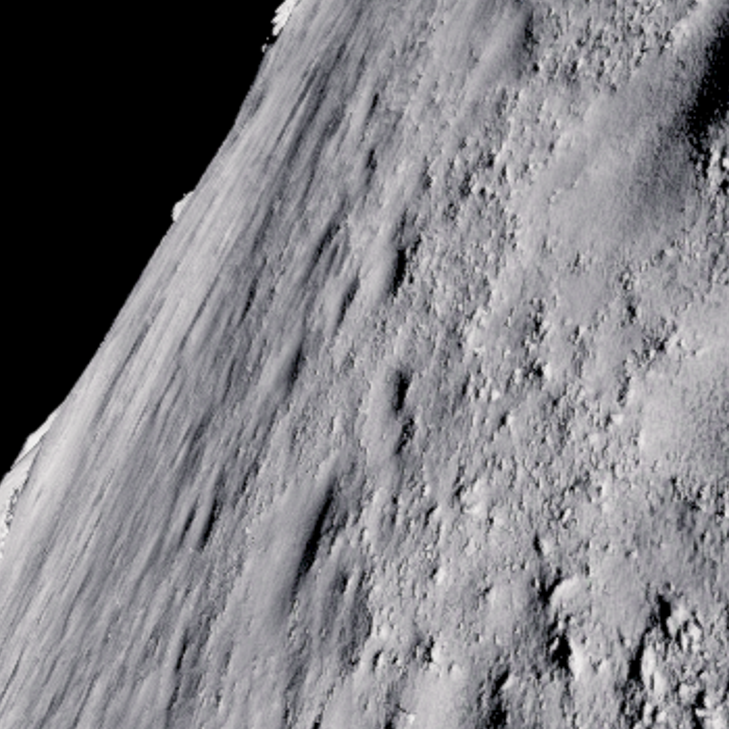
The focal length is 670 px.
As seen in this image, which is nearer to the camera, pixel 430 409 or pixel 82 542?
pixel 430 409

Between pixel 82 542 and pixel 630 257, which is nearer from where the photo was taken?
pixel 630 257

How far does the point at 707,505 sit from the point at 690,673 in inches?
21.5

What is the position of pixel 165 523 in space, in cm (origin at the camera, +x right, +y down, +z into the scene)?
(-296, 227, 1024)

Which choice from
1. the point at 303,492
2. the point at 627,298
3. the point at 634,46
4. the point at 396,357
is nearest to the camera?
the point at 627,298

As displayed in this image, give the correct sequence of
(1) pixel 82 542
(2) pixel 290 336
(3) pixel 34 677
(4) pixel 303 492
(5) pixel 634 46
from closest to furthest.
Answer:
(5) pixel 634 46
(4) pixel 303 492
(2) pixel 290 336
(3) pixel 34 677
(1) pixel 82 542

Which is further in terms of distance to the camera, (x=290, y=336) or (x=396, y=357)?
(x=290, y=336)

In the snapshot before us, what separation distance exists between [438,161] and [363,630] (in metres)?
3.89

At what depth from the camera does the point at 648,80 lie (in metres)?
3.64

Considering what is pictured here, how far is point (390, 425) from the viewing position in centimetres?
498

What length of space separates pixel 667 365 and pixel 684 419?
10.3 inches

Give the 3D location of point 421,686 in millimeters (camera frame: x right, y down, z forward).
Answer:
(273, 1567, 3687)

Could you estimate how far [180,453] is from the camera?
1136 cm

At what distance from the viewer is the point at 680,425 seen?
2783 mm

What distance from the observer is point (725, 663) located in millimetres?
2371

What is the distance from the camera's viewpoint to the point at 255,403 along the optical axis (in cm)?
845

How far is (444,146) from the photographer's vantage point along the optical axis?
19.7 ft

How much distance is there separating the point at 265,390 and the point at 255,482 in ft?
4.38

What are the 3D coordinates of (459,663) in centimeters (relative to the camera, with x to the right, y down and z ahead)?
(44, 138, 349)

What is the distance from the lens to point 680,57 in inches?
136

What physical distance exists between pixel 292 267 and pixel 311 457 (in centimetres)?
404

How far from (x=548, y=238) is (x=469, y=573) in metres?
1.93

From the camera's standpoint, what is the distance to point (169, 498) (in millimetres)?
10660
